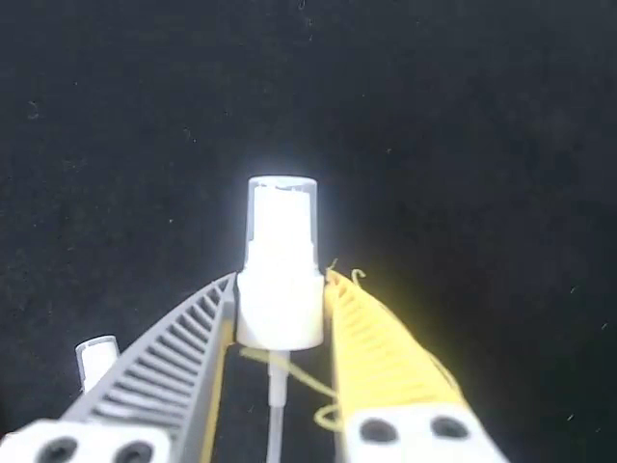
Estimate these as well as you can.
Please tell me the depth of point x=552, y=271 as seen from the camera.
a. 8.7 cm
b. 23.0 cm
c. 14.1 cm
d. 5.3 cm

b. 23.0 cm

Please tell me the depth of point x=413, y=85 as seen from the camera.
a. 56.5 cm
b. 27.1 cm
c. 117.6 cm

b. 27.1 cm

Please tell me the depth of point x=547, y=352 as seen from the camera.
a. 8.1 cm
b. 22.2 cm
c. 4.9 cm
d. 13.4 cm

b. 22.2 cm

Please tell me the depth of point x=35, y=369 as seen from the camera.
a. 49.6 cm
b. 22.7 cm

b. 22.7 cm

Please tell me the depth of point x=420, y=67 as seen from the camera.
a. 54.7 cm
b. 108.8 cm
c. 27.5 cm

c. 27.5 cm

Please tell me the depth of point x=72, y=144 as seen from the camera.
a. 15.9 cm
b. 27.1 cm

b. 27.1 cm

